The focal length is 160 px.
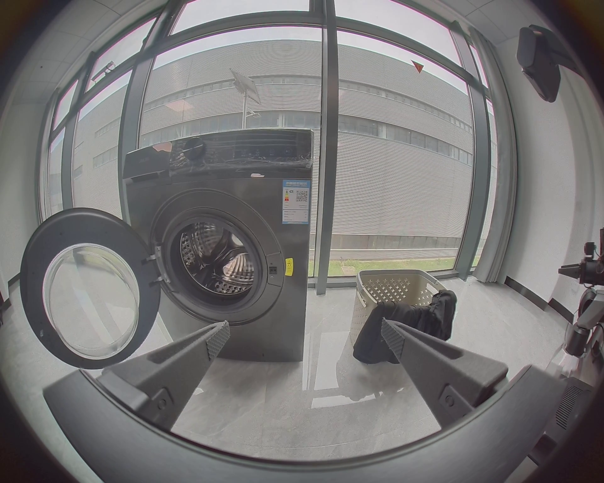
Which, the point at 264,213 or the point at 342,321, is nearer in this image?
the point at 264,213

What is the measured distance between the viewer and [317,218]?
102.2 centimetres

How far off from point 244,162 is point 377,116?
1.03 meters

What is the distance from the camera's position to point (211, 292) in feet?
1.83

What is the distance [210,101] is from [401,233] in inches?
66.86

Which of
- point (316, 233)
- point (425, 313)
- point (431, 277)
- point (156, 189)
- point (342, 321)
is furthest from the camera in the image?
point (316, 233)

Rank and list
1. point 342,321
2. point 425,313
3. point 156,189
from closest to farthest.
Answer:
1. point 156,189
2. point 425,313
3. point 342,321

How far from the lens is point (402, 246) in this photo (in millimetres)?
1198

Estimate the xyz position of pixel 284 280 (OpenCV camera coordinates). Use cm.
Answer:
(-4.9, 11.6, 46.6)

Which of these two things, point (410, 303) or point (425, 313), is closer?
point (425, 313)

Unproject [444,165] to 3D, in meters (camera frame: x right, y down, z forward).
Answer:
(1.182, -0.624, 0.994)

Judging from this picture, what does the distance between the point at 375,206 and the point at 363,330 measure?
85.2 centimetres

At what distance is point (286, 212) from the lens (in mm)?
405

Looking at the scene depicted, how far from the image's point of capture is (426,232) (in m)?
1.17

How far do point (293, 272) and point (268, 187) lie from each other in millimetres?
242

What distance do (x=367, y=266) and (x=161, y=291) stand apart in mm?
1284

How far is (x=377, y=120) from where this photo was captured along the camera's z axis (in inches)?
34.02

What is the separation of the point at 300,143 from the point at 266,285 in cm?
40.0

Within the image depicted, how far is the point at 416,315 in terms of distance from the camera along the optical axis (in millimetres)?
464

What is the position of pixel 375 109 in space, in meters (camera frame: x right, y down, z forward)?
(0.492, -0.872, 0.834)

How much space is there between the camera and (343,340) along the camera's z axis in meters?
0.73

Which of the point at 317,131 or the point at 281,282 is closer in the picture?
the point at 281,282

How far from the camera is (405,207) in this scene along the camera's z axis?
43.04 inches
